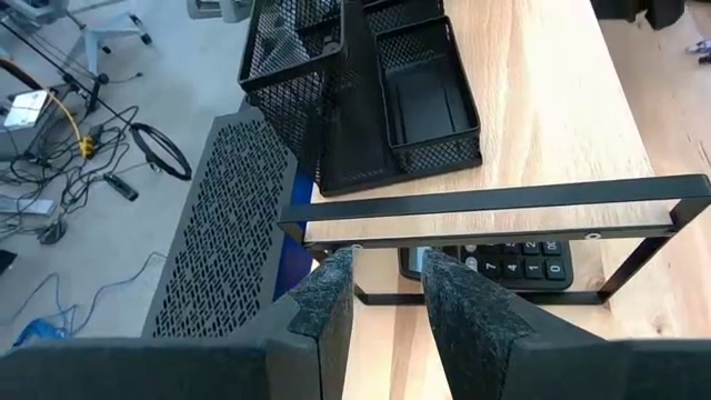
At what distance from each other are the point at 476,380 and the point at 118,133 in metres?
2.363

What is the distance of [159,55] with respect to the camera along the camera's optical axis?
2289 mm

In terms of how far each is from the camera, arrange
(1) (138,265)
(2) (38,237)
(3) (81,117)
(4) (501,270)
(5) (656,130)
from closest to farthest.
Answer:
1. (4) (501,270)
2. (5) (656,130)
3. (1) (138,265)
4. (2) (38,237)
5. (3) (81,117)

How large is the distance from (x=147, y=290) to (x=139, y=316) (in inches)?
3.73

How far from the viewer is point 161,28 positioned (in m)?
2.470

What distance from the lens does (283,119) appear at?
0.630 ft

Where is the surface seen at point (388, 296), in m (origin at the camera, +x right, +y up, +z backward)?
(0.029, -0.088, -0.345)

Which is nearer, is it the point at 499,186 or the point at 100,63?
the point at 499,186

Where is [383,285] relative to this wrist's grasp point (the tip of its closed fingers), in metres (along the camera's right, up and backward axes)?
(0.015, -0.060, -0.244)

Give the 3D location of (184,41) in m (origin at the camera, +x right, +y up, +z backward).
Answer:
(-1.104, 1.033, -2.270)

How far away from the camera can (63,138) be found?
212.2 centimetres

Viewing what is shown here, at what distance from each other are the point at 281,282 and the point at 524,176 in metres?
0.438

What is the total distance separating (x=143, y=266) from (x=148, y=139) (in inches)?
20.95

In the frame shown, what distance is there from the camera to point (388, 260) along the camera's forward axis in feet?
1.196

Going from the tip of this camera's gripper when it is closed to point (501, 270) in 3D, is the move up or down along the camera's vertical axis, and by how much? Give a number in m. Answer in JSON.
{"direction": "down", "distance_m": 0.037}

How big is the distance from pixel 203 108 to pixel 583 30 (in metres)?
1.912

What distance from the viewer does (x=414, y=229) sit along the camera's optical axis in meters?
0.202

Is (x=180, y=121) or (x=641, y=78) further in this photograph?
(x=180, y=121)

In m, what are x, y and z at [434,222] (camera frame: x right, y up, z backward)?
(0.042, -0.010, -0.199)

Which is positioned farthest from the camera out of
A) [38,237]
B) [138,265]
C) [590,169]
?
[38,237]

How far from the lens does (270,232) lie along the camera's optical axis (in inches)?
24.21

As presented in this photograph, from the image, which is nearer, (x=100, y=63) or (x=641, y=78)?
(x=641, y=78)

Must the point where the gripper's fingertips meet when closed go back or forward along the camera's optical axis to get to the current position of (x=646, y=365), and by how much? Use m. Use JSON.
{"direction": "back", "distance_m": 0.074}

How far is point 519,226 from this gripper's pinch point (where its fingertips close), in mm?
100

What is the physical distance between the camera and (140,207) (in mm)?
1601

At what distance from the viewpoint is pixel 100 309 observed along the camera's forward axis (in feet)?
4.540

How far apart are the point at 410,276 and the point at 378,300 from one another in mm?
44
